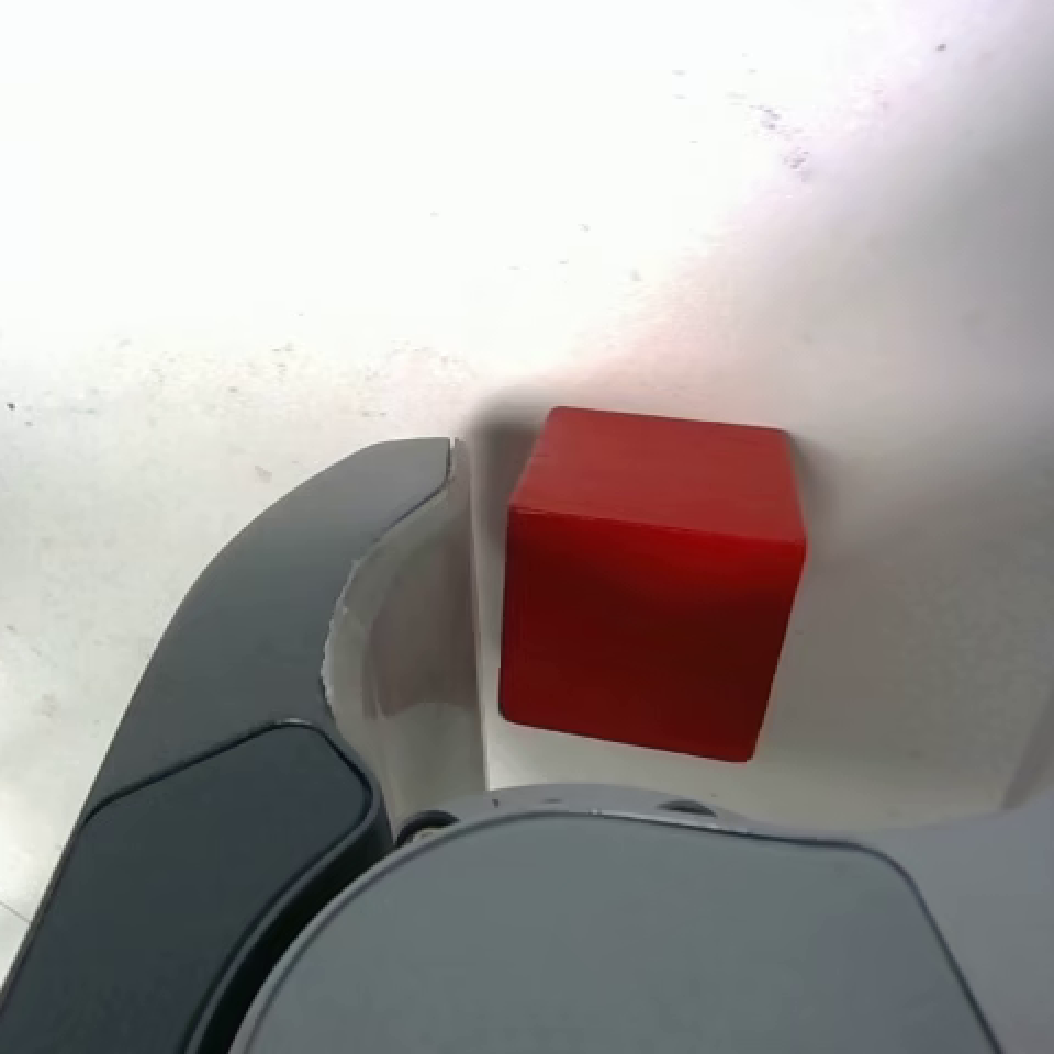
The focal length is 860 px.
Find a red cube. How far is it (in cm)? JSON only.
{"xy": [651, 582], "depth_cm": 11.9}
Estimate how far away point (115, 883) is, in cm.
6.4
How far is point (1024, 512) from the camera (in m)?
0.14
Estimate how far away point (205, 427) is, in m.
0.17
